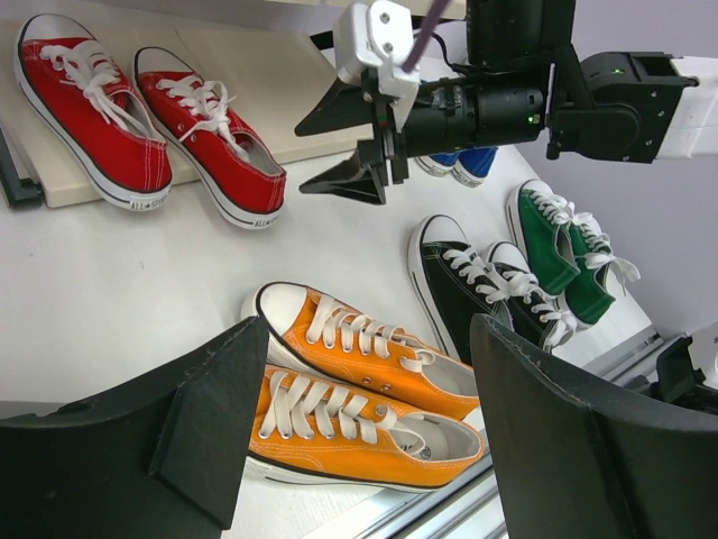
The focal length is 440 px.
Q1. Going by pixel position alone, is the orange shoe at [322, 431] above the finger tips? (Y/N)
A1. N

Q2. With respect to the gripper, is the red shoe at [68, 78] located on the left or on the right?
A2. left

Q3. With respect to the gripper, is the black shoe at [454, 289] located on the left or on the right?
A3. right

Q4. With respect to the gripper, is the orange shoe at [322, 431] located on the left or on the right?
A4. left

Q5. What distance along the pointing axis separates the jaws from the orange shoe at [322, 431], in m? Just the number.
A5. 0.041

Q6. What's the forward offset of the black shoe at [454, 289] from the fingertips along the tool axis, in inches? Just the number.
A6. 9.2

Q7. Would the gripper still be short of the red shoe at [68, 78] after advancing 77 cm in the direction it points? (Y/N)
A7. N

